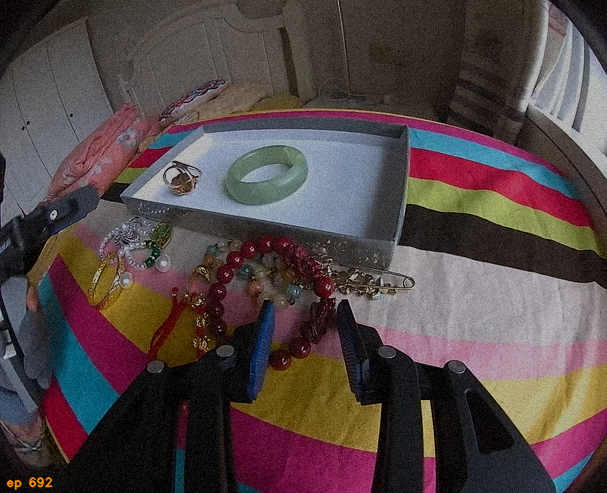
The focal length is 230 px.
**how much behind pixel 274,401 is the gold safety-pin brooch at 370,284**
1.3 in

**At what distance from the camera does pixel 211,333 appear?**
5.1 in

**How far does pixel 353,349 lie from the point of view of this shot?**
3.1 in

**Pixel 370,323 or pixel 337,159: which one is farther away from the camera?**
pixel 337,159

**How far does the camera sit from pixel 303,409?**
3.9 in

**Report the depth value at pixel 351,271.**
5.6 in

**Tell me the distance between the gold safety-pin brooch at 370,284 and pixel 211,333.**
4.0 in

